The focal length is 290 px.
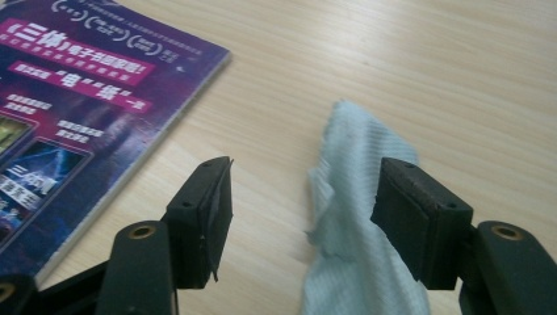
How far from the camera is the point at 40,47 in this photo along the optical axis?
215 millimetres

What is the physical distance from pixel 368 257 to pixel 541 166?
0.14m

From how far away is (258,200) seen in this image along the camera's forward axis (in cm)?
17.3

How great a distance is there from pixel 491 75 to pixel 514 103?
2.8cm

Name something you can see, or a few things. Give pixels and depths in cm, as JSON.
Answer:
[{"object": "pale blue cloth", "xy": [359, 222], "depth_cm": 15.4}]

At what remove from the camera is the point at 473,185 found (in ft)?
0.60

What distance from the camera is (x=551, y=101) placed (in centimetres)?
21.4

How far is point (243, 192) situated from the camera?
175mm

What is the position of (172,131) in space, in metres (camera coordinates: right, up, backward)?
(-0.071, 0.017, -0.194)

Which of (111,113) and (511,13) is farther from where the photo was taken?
(511,13)

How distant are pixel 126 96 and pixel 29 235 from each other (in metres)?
0.10

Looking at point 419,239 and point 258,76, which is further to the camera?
point 258,76

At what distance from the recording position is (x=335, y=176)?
0.558ft

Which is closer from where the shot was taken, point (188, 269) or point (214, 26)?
point (188, 269)

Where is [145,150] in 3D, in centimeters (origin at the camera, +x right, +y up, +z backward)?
(-8.4, 0.4, -18.0)

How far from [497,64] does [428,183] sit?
8.76 inches

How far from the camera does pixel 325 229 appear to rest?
0.16 metres

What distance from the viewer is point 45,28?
22.5cm
